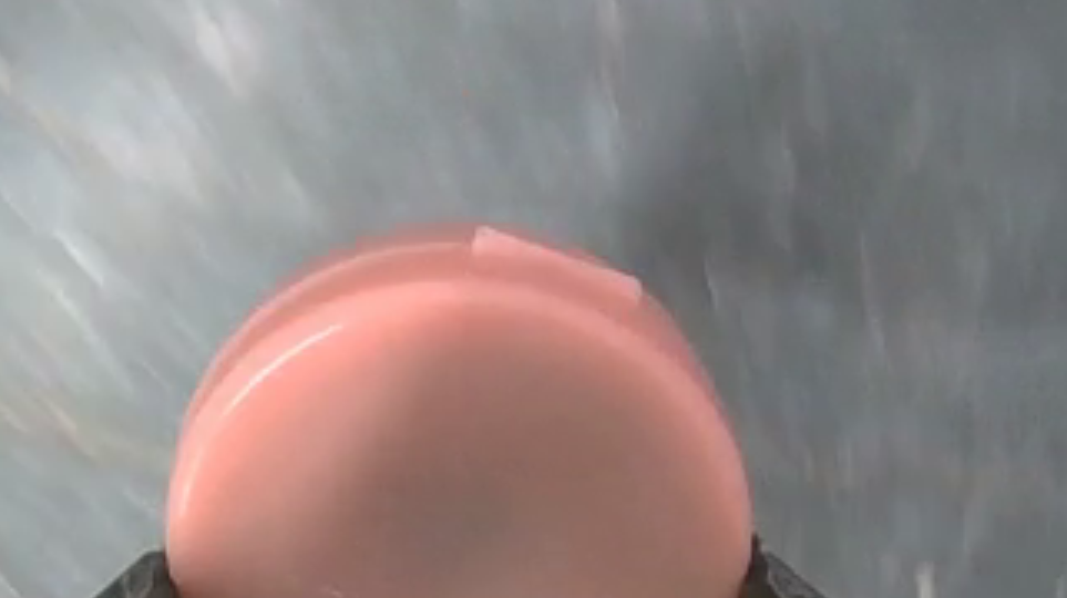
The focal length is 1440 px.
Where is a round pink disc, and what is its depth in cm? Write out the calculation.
Pixel: (453, 499)
Endpoints: (183, 429), (737, 584)
Apparent size = sqrt((737 - 183)**2 + (584 - 429)**2) = 575 px
Real size ~ 5.3 cm
Depth = focal length * real size / apparent size = 1440 * 5.3 / 575 = 13.3 cm
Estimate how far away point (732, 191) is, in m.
0.213
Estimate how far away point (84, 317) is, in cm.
23.0
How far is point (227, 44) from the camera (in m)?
0.217
